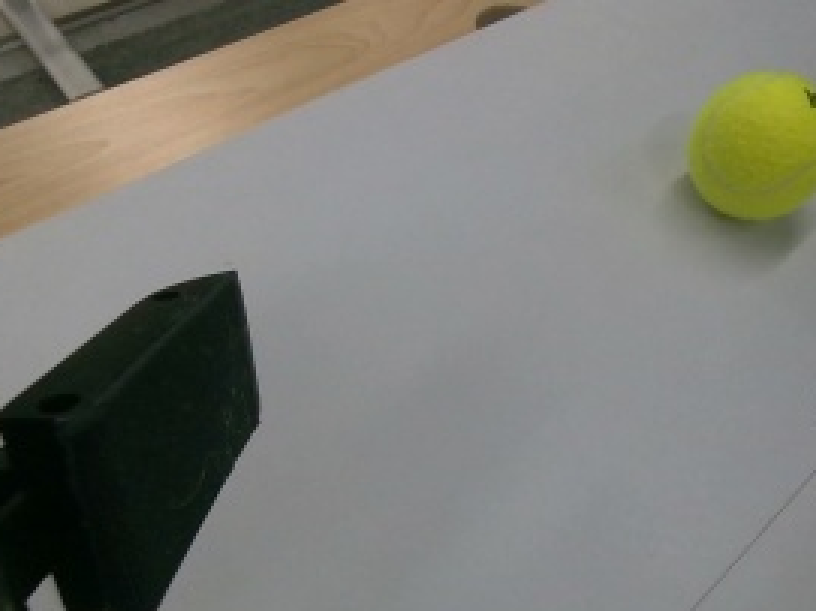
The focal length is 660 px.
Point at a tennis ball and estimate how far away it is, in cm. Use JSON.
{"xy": [766, 127], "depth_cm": 27.8}
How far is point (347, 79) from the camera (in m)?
0.40
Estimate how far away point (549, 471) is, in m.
0.24
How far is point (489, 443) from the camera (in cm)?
24.8
